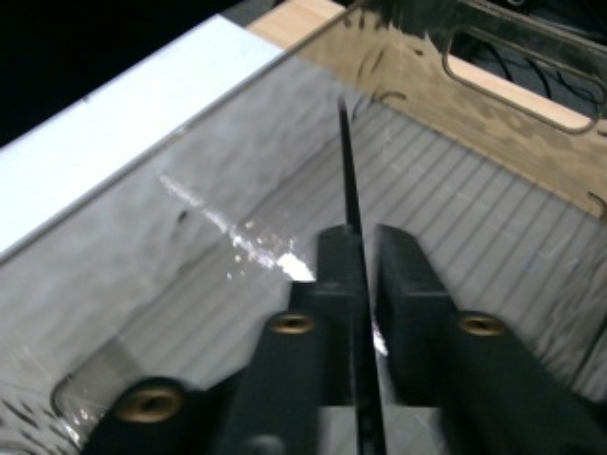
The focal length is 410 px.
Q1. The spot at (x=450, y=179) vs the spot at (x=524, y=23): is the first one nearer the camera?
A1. no

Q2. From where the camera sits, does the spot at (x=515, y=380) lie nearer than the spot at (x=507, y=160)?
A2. yes

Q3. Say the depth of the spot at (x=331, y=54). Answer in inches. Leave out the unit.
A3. 8.1

